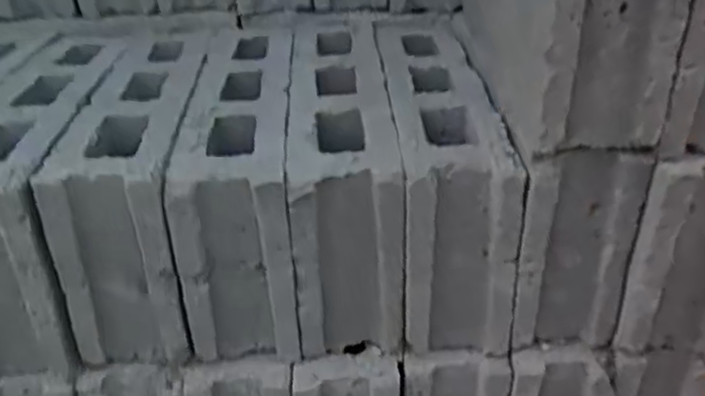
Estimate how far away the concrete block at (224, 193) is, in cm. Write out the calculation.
Edges: (226, 32), (235, 357)
True size ≈ 34.2 cm
Size in the image = √((235 - 226)² + (357 - 32)²) = 325 px
Focal length ≈ 710 px
Distance from the camera = focal length × true size / size in the image = 710 × 34.2 / 325 = 74.7 cm
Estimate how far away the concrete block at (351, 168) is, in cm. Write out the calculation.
Edges: (333, 25), (355, 343)
True size ≈ 33.8 cm
Size in the image = √((355 - 333)² + (343 - 25)²) = 319 px
Distance from the camera = focal length × true size / size in the image = 710 × 33.8 / 319 = 75.2 cm
